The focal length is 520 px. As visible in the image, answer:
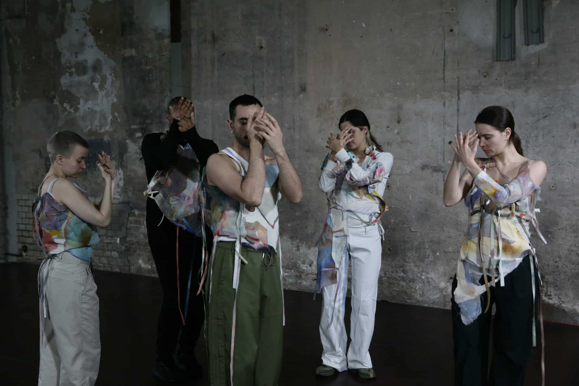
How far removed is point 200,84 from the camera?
225 inches

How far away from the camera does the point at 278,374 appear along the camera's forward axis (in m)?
2.14

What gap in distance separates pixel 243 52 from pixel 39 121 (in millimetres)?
3131

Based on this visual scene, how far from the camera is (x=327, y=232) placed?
324cm

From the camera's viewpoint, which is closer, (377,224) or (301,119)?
(377,224)

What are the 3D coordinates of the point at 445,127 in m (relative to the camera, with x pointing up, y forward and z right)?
(0.57, 4.50, 1.35)

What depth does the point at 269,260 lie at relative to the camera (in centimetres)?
216

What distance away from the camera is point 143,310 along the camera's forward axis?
15.2 feet

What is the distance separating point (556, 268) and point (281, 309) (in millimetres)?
2933

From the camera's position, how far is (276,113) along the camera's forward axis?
528 cm

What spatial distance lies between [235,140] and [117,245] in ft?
14.9

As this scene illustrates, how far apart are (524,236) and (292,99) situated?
327cm

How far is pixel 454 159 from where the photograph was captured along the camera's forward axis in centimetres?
247

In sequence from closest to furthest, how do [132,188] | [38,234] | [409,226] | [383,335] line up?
[38,234] → [383,335] → [409,226] → [132,188]

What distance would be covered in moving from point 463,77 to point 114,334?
3.52 m

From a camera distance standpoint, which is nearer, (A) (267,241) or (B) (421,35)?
(A) (267,241)

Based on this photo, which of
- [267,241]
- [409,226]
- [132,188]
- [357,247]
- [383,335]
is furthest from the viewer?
[132,188]

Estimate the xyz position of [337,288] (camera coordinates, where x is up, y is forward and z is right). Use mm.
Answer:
(-578, 3139, 293)

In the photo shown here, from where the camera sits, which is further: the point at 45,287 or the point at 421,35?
the point at 421,35

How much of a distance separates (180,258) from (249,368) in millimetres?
1072

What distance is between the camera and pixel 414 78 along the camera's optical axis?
15.1 feet

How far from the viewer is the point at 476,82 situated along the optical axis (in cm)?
436

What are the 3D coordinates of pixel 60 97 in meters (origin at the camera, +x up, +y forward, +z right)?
(1.22, 6.61, -2.91)
